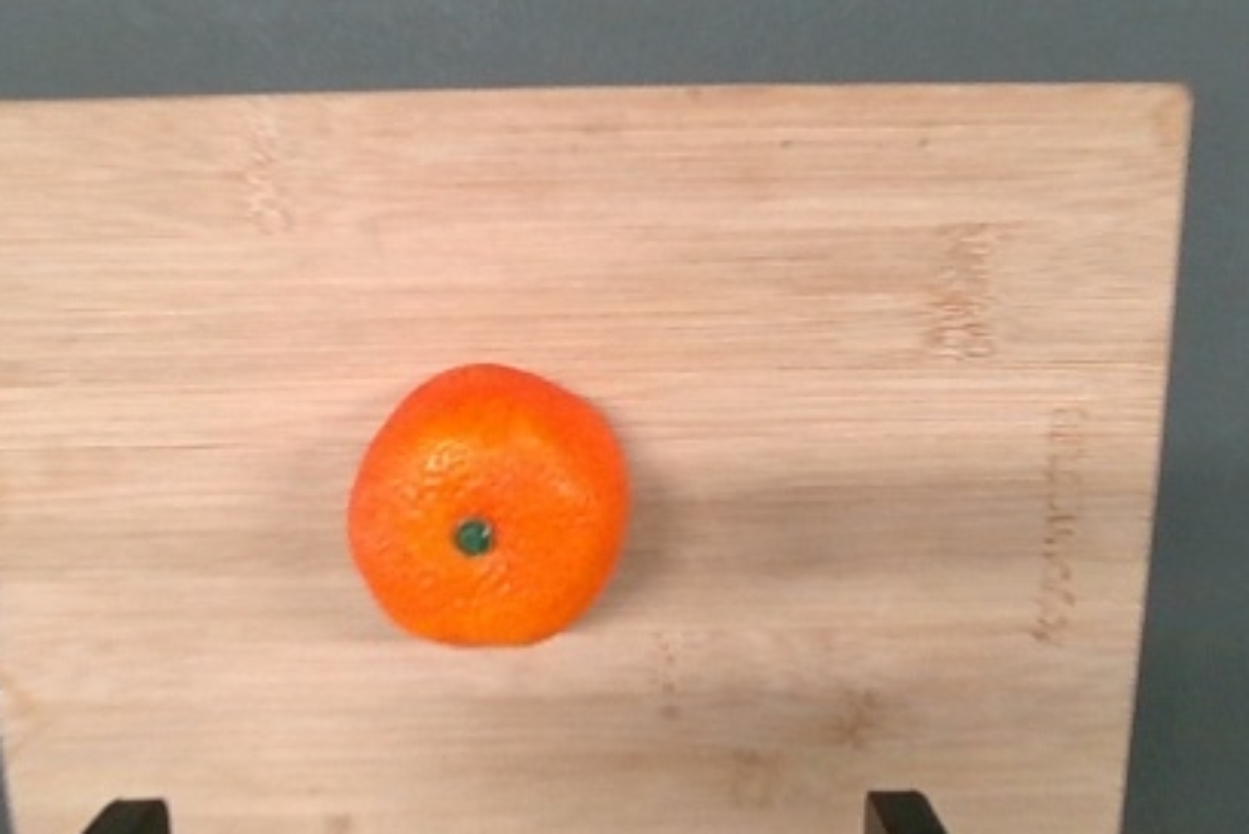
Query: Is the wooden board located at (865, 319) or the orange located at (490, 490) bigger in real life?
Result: wooden board
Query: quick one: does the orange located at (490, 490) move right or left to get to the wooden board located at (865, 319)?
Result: right
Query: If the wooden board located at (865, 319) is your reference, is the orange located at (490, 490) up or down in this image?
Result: down
